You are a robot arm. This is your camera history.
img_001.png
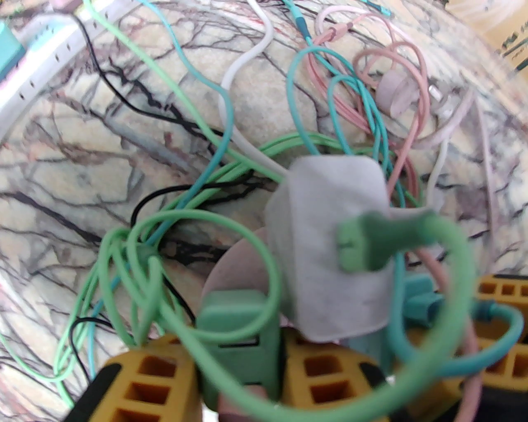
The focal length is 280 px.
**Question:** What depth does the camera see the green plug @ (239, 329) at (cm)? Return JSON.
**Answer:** {"result_cm": 7.3}

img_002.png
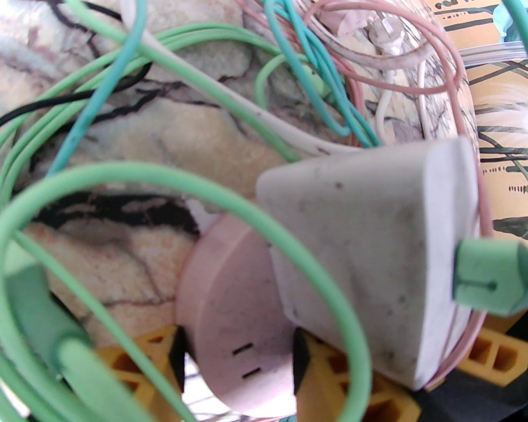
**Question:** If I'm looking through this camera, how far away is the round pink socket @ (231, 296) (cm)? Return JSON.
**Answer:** {"result_cm": 8.5}

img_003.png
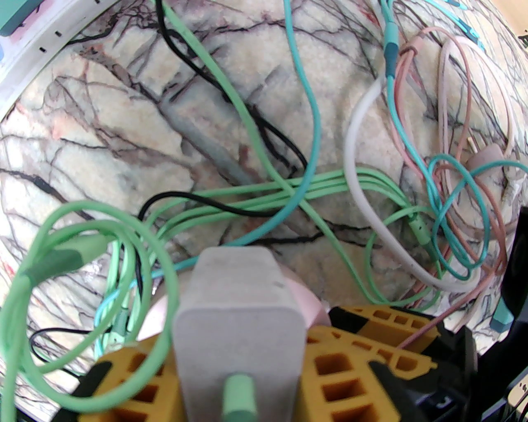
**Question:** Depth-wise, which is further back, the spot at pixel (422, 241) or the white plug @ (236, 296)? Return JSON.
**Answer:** {"result": "spot at pixel (422, 241)"}

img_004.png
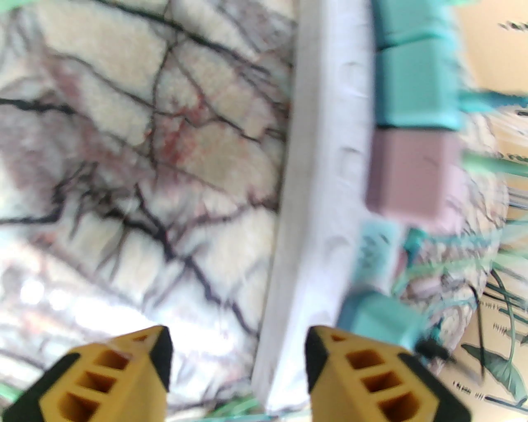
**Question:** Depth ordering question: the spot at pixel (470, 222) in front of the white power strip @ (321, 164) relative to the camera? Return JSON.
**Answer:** {"result": false}

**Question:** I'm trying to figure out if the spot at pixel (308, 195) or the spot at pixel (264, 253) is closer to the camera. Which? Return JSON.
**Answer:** {"result": "spot at pixel (308, 195)"}

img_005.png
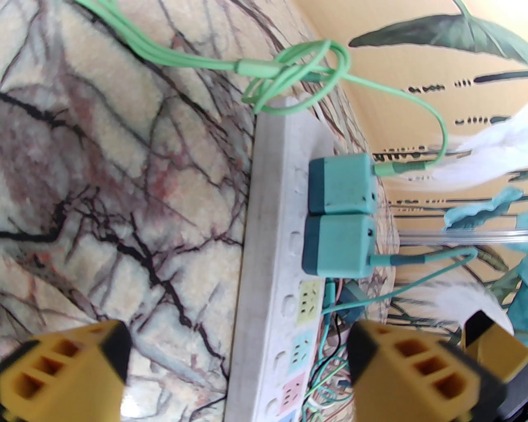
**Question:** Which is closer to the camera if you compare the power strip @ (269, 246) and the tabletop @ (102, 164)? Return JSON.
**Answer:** {"result": "tabletop"}

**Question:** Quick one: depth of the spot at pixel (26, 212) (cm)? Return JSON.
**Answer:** {"result_cm": 8.4}

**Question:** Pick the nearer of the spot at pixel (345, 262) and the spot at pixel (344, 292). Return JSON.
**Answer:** {"result": "spot at pixel (345, 262)"}

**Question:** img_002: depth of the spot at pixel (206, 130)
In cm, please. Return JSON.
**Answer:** {"result_cm": 10.6}

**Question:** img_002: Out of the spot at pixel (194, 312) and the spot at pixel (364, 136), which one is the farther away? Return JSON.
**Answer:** {"result": "spot at pixel (364, 136)"}

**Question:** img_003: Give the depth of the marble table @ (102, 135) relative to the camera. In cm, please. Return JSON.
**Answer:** {"result_cm": 13.0}

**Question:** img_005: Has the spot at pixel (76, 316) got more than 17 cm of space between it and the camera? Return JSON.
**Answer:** {"result": false}

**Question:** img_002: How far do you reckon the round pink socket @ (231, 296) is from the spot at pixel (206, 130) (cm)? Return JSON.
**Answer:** {"result_cm": 6.3}

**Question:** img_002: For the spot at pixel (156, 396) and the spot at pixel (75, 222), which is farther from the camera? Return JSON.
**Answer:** {"result": "spot at pixel (75, 222)"}

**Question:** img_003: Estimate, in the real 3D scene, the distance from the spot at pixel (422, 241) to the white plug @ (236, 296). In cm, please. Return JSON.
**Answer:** {"result_cm": 14.1}

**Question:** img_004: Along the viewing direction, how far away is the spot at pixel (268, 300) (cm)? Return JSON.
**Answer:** {"result_cm": 14.3}

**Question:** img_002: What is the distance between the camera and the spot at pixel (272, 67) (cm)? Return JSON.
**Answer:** {"result_cm": 11.7}

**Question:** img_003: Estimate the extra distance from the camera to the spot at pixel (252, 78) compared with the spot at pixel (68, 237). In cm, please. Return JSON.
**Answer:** {"result_cm": 5.5}

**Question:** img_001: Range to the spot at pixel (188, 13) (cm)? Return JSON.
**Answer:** {"result_cm": 19.0}

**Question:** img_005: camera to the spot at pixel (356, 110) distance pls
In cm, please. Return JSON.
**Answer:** {"result_cm": 42.7}

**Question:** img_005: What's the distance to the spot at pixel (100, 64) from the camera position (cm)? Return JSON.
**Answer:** {"result_cm": 10.7}

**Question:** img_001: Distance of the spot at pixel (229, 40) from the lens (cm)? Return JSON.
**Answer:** {"result_cm": 18.5}

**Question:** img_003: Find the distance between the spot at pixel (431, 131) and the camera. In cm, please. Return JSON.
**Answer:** {"result_cm": 14.5}

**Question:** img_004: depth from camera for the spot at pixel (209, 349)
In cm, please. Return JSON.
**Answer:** {"result_cm": 14.3}

